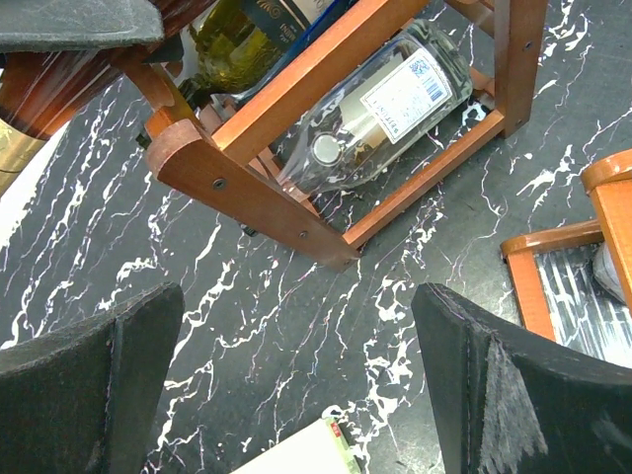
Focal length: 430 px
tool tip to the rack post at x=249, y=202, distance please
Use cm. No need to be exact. 12 centimetres in a straight line.
